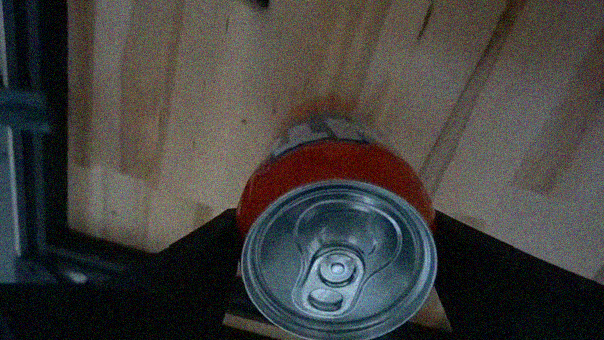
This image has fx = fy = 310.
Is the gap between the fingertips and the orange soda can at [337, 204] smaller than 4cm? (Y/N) Y
